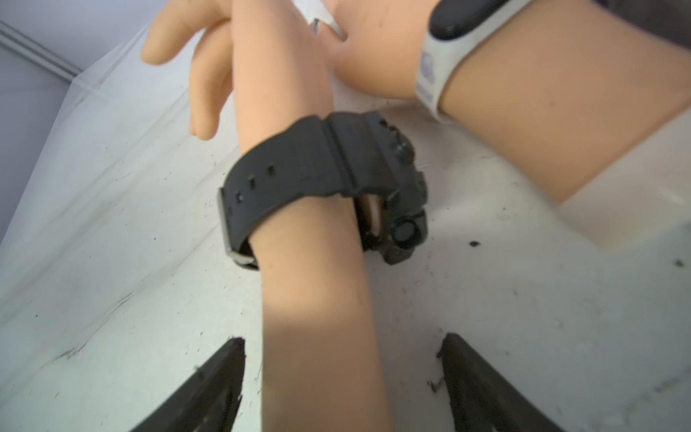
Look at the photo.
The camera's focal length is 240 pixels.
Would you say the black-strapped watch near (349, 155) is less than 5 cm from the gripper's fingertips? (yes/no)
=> No
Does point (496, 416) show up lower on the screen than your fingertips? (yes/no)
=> Yes
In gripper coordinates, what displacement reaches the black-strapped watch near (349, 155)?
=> Right 0.2 cm, then up 6.9 cm, then forward 1.0 cm
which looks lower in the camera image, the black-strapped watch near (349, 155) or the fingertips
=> The fingertips
